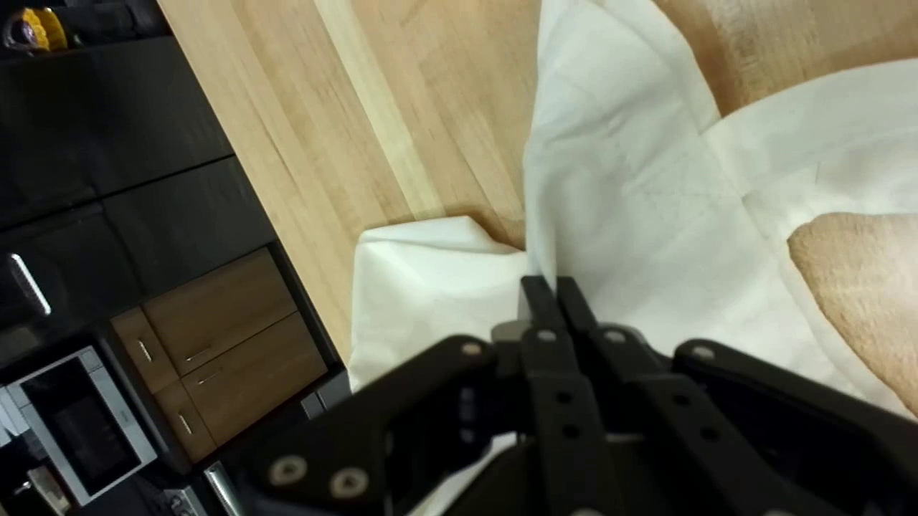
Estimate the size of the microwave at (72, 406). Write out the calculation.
True span ≈ 55.0 cm
Endpoints: (47, 365), (119, 482)
Apparent span = √((119 − 47)² + (482 − 365)²) = 137 px
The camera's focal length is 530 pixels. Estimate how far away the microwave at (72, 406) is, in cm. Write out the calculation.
Depth = focal length × true span / apparent span = 530 × 55.0 / 137 = 212.8 cm
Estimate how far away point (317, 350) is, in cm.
263.3
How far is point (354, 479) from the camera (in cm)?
8.5
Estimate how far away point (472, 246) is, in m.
0.285
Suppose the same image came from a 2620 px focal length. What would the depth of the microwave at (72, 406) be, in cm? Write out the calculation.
Depth = focal length × true span / apparent span = 2620 × 55.0 / 137 = 1051.8 cm
